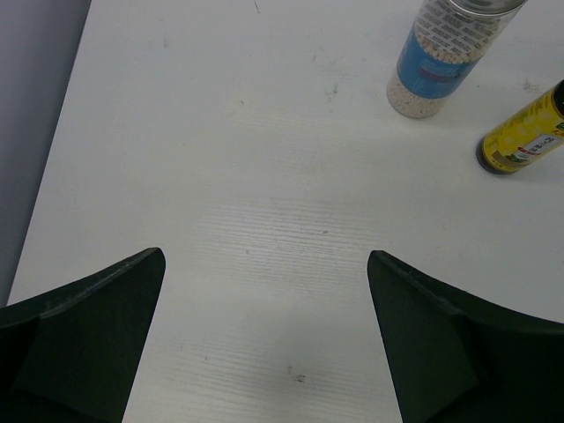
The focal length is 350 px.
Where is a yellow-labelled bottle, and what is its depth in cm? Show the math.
Pixel: (533, 132)
Endpoints: (516, 114), (544, 155)
Apparent span = sqrt((544 - 516)^2 + (155 - 114)^2) = 50 px
Real span: about 3.8 cm
Depth = focal length * real span / apparent span = 350 * 3.8 / 50 = 26.6 cm
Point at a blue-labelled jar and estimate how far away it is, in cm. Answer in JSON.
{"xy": [453, 33], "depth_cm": 22.7}
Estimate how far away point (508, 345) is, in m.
0.060
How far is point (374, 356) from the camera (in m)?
0.293
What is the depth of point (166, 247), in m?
0.323
